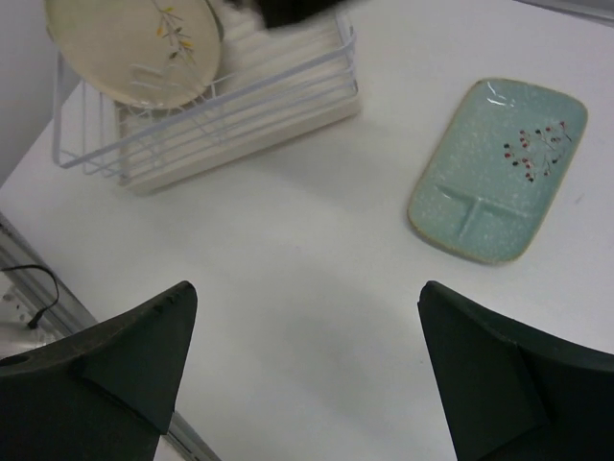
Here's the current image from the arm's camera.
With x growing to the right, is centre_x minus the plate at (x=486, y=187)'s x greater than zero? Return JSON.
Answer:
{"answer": "no"}
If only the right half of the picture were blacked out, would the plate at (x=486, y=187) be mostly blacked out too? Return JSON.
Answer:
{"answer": "yes"}
